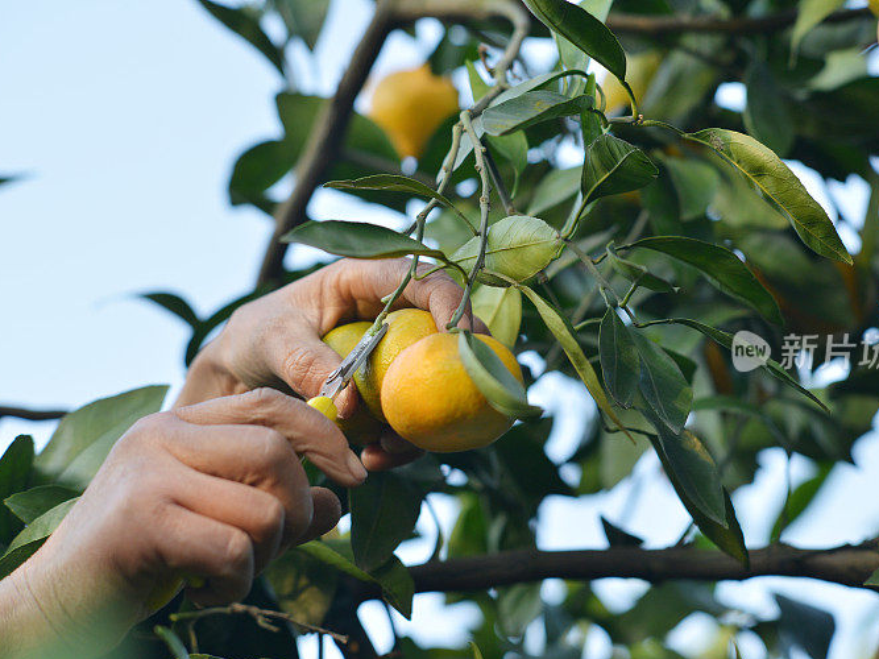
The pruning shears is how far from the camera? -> Maybe 616 mm.
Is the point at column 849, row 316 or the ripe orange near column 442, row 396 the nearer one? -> The ripe orange near column 442, row 396 is nearer.
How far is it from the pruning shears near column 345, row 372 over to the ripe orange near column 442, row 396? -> Close to 58 mm.
